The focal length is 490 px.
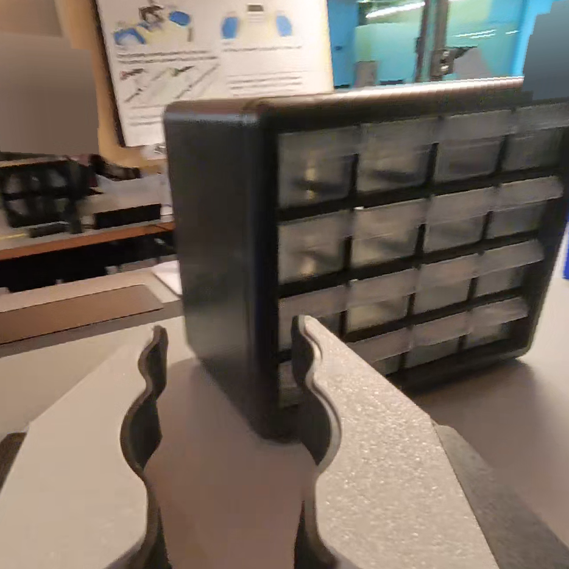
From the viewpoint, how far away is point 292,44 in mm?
716

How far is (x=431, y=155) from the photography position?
34.0cm

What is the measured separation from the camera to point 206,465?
31.4 centimetres

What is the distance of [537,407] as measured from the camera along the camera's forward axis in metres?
0.385

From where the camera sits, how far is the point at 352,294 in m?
0.335

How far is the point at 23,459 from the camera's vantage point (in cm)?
7.8

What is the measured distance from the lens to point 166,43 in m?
0.638

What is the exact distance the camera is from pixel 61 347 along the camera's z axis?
481 millimetres

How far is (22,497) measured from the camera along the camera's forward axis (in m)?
0.070
